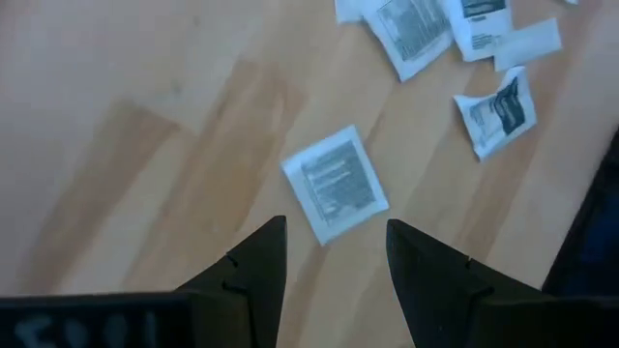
Width of the square white packet at (330,170) please. Use a full sentence. The square white packet at (330,170) measures 1.9 inches across.
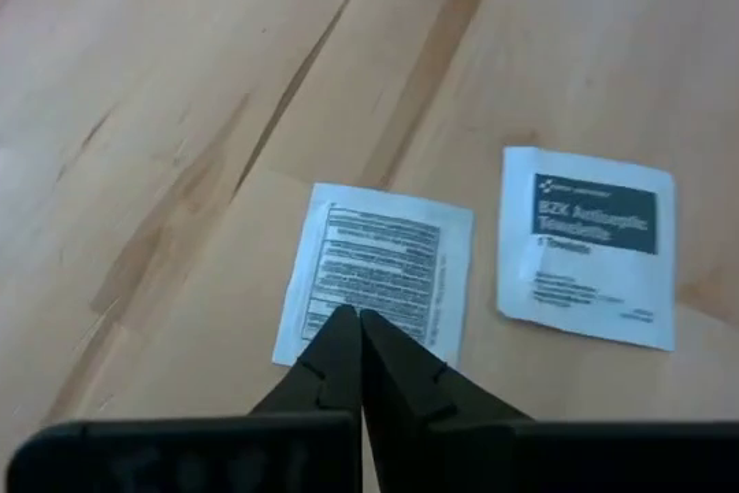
Width of the white square packet at (587,206) please. Use a full sentence. The white square packet at (587,206) measures 2.0 inches across.
